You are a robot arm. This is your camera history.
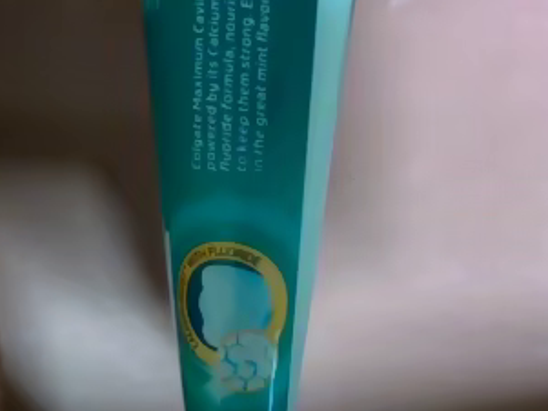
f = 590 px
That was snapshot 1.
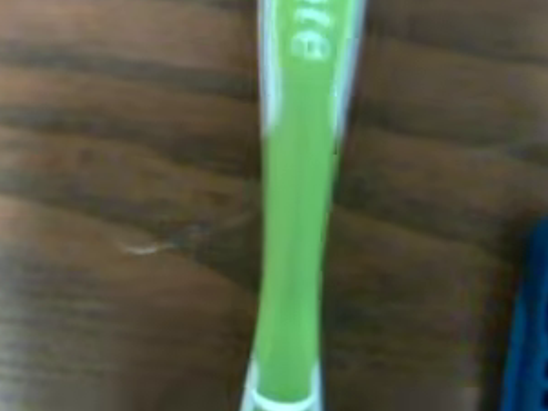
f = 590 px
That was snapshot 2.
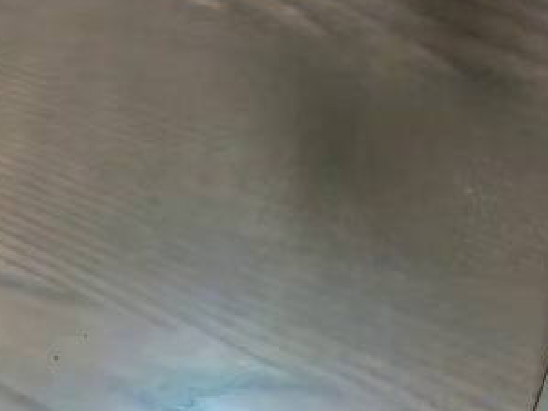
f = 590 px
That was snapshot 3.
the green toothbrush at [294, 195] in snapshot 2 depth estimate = 0.08 metres
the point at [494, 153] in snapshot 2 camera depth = 0.09 metres
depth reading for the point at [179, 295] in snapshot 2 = 0.09 metres
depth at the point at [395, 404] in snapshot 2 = 0.09 metres
